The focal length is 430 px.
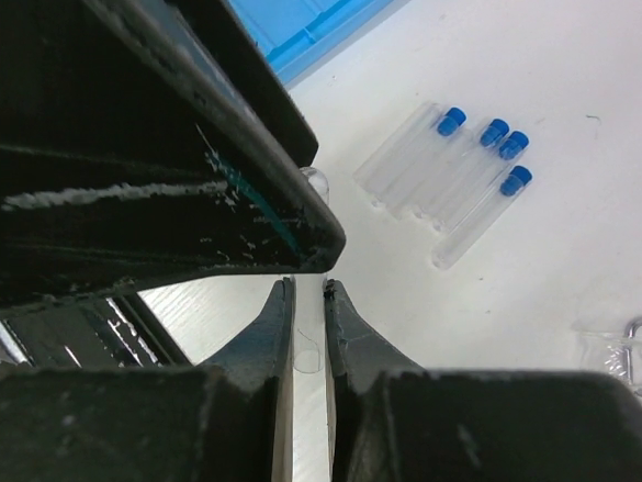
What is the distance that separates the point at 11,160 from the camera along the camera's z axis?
0.06 m

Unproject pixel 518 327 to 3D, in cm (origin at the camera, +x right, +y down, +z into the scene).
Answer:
(12.3, 5.4, 26.6)

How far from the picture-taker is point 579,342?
0.867 feet

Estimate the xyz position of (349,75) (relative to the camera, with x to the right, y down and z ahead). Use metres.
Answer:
(0.019, -0.113, 0.293)

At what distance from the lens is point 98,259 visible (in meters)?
0.08

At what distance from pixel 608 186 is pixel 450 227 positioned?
110 millimetres

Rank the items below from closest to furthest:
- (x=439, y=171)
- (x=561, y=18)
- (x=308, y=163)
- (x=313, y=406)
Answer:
(x=308, y=163) → (x=313, y=406) → (x=439, y=171) → (x=561, y=18)

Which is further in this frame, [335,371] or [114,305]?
[114,305]

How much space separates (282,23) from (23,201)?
0.27 metres

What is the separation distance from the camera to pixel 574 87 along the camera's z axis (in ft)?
0.96

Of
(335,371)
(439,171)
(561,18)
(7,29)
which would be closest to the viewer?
(7,29)

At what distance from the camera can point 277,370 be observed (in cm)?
7.5

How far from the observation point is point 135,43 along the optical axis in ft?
0.18

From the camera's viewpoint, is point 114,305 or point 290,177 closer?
point 290,177

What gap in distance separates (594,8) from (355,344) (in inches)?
13.30

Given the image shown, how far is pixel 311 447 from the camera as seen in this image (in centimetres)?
25.4

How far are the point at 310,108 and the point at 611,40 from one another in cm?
21.7

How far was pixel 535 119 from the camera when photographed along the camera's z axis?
28.8 centimetres

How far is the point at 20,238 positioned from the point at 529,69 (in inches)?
12.50

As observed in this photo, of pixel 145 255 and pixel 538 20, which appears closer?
pixel 145 255

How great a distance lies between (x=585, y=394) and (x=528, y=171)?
0.27m

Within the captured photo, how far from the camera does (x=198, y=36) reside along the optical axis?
9.5 centimetres

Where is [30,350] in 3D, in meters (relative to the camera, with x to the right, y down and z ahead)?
(-0.180, 0.068, 0.261)
